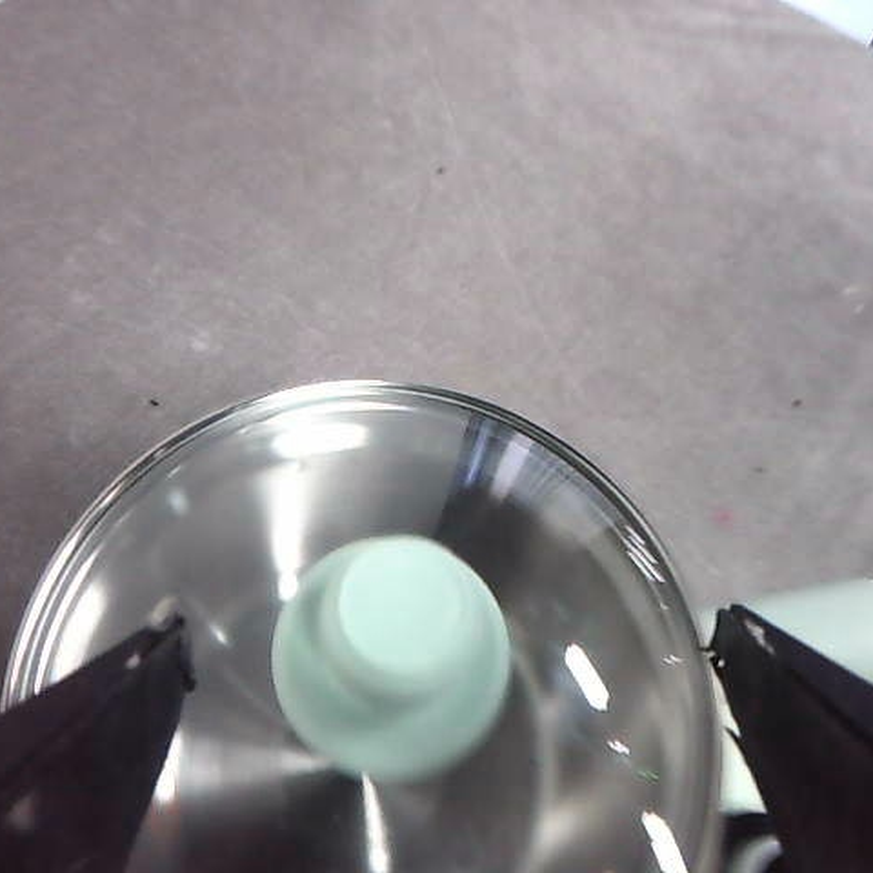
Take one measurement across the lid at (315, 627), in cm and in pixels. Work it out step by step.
True size ≈ 15.5 cm
Edge pixels: (20, 627), (692, 627)
Size in the image = 692 - 20 = 672 px
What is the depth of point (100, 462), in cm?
36.2
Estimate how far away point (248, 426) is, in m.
0.213
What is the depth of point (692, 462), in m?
0.412
